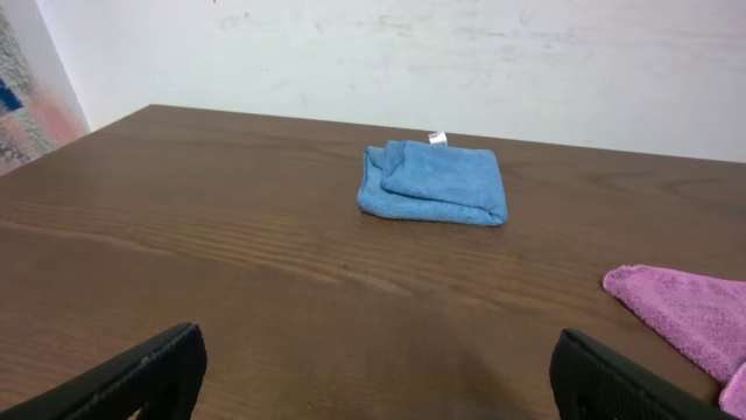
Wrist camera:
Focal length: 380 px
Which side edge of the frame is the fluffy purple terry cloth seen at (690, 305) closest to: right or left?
Right
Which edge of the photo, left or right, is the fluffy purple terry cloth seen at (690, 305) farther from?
Left
